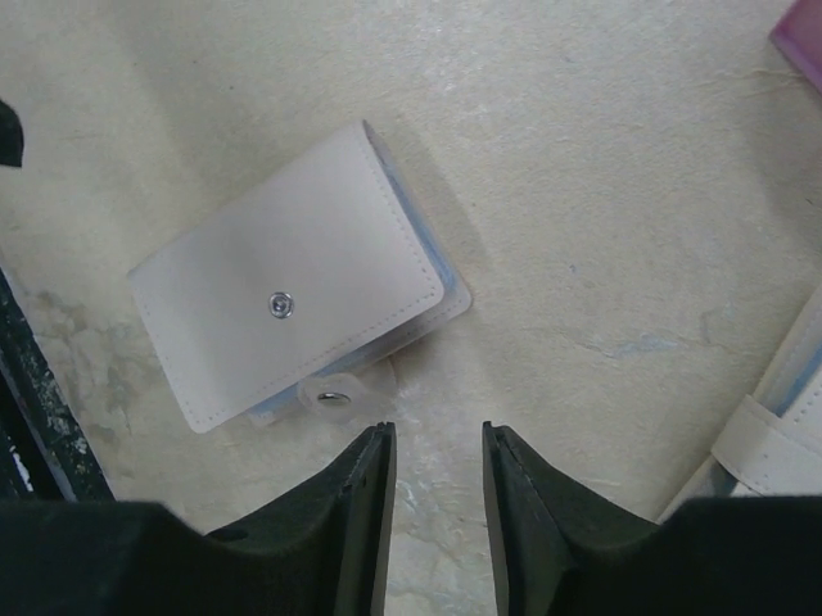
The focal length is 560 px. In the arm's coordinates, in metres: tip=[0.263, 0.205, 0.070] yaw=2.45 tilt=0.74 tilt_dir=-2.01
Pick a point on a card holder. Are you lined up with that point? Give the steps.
Card holder: pixel (310, 279)
Where the gripper would land, going straight down: (476, 405)
Gap right in the image ≈ -0.051 m
Gap up in the image ≈ 0.046 m
Image right, in the arm's axes = (cos(yaw), sin(yaw)) = (cos(2.45), sin(2.45)) = (-0.770, 0.638)
Image up, in the arm's axes = (-sin(yaw), cos(yaw)) = (-0.638, -0.770)
Move = gap right · image right + gap up · image up = -0.051 · (-0.770, 0.638) + 0.046 · (-0.638, -0.770) = (0.010, -0.068) m
Goal = tip + move = (0.263, 0.205) + (0.010, -0.068) = (0.273, 0.137) m
Length of the move = √(0.010² + (-0.068)²) = 0.069 m
Lined up (within 0.02 m)? 0.069 ≥ 0.02, so no
